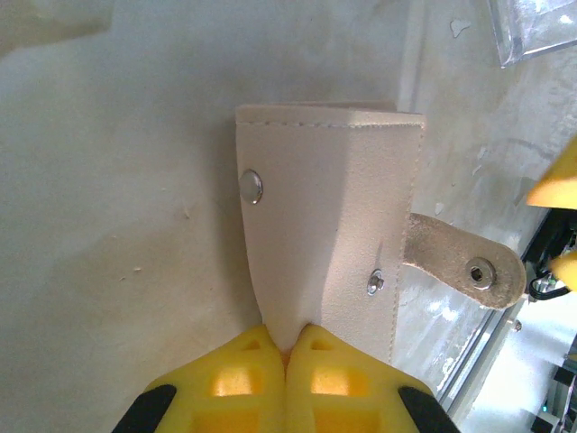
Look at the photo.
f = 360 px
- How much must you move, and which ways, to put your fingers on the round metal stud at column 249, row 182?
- 0.8 centimetres left; 4.6 centimetres up; 0.2 centimetres forward
